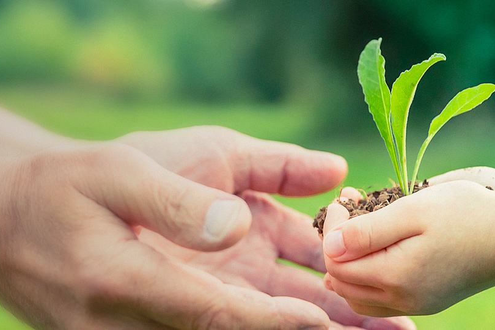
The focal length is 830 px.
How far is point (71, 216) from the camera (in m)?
0.347
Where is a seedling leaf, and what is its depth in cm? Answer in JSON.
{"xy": [378, 96], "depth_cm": 39.2}
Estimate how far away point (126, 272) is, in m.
0.345
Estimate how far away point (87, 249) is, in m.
0.346
